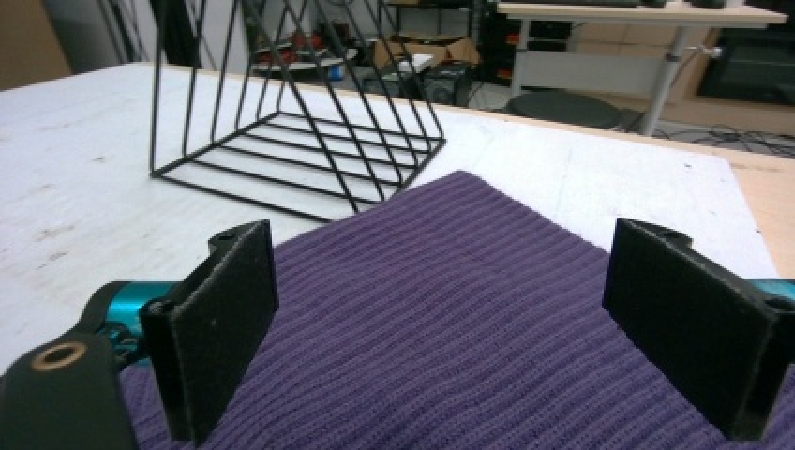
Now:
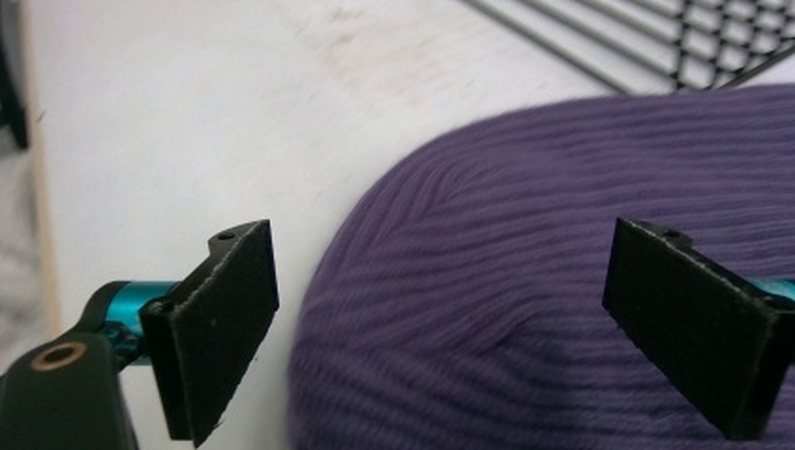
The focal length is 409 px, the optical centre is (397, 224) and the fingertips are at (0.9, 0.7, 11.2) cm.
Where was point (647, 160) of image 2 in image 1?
[343, 271]
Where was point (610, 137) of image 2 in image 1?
[315, 263]
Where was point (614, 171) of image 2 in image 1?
[321, 289]
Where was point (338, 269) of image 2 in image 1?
out of view
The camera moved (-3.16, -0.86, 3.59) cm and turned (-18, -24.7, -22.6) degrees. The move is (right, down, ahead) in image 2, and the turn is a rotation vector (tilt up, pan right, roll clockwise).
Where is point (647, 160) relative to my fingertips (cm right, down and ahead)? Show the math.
Same point in image 1: (343, 271)
Lens distortion: small
With the camera's turn undone = (343, 271) rotated by (18, 24.7, 22.6) degrees = (533, 153)
Disparity in x = 533 − 647 = -114 px
Pixels from centre = 533 − 397 = 136 px
Depth = (focal length × move right − pixels from centre × move ahead) / disparity = (409 × (-3.16) − 136 × 3.59) / (-114) = (-1292.44 − 488.24) / (-114) = -1780.68 / (-114) = 15.6 cm
Right of the camera = (x − centre x) × depth / focal length = (647 − 397) × 15.6 / 409 = 9.5 cm
Down from the camera = (y − centre y) × depth / focal length = (160 − 224) × 15.6 / 409 = -2.4 cm
From the fingertips = (right, down, depth) − fingertips = (9.5, -2.4, 15.6) − (0.9, 0.7, 11.2) = (8.6, -3.1, 4.4) cm
Between the fingers? no
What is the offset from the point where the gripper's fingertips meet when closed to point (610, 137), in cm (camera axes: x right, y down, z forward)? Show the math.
Same point in image 1: (315, 263)
Lens distortion: small
With the camera's turn undone = (315, 263) rotated by (18, 24.7, 22.6) degrees = (509, 134)
Disparity in x = 509 − 610 = -101 px
Pixels from centre = 509 − 397 = 112 px
Depth = (focal length × move right − pixels from centre × move ahead) / disparity = (409 × (-3.16) − 112 × 3.59) / (-101) = (-1292.44 − 402.08) / (-101) = -1694.52 / (-101) = 16.8 cm
Right of the camera = (x − centre x) × depth / focal length = (610 − 397) × 16.8 / 409 = 8.7 cm
Down from the camera = (y − centre y) × depth / focal length = (137 − 224) × 16.8 / 409 = -3.6 cm
From the fingertips = (right, down, depth) − fingertips = (8.7, -3.6, 16.8) − (0.9, 0.7, 11.2) = (7.8, -4.3, 5.6) cm
Between the fingers? no
